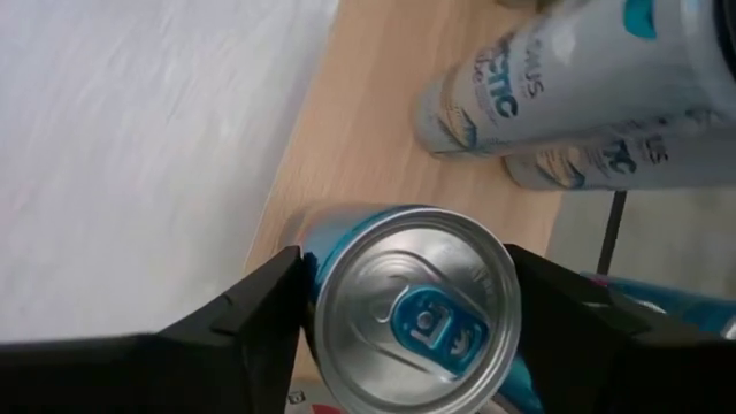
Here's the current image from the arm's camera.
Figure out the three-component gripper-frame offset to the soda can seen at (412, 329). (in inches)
right by 0.0 inches / down by 0.0 inches / back by 1.0 inches
